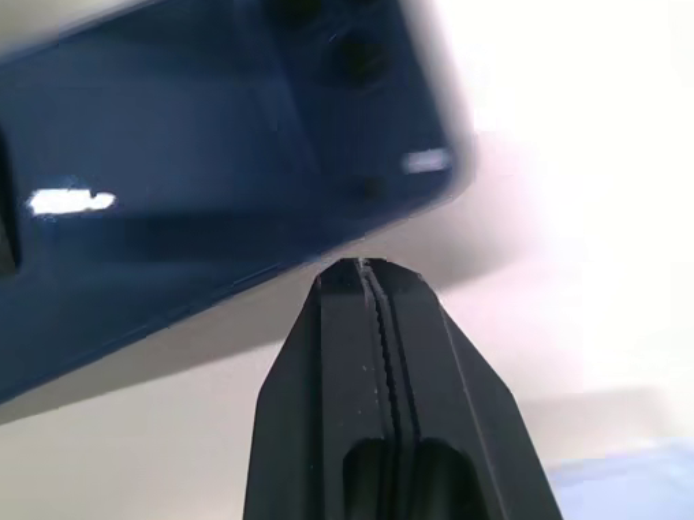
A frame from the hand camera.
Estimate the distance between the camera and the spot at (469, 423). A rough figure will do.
About 6 centimeters.
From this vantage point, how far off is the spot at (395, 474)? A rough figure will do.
About 6 centimeters.
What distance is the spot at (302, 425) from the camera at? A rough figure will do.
About 6 centimeters.
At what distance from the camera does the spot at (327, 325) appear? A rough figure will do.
About 7 centimeters.
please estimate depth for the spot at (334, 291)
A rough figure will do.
About 8 centimeters.
